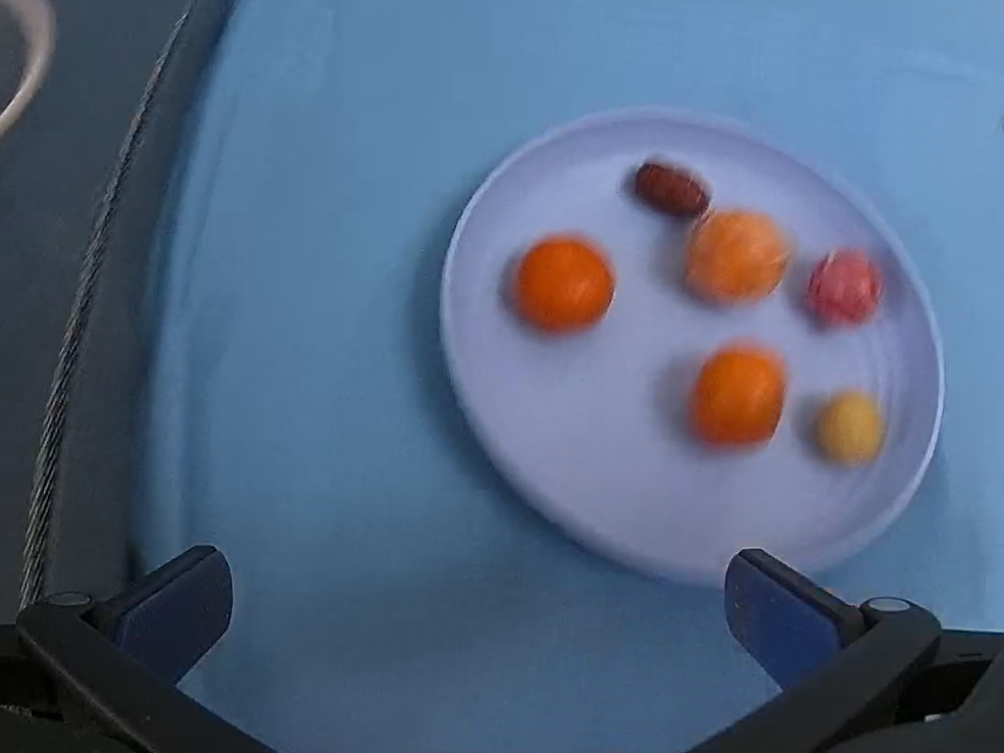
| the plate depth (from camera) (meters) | 0.265 |
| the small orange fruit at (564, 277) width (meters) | 0.036 |
